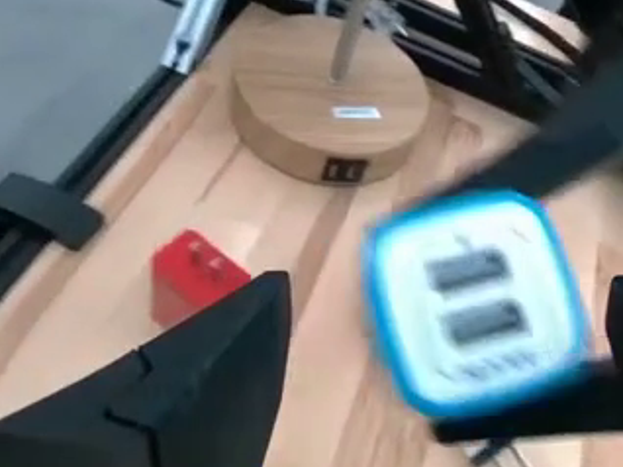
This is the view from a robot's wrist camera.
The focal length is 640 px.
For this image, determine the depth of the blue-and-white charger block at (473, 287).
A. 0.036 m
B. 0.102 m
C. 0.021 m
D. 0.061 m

B.

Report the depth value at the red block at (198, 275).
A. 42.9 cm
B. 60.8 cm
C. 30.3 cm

C.

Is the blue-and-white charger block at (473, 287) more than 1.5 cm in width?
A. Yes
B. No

A.

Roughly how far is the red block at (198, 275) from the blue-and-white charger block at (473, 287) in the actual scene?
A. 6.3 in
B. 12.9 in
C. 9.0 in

C.

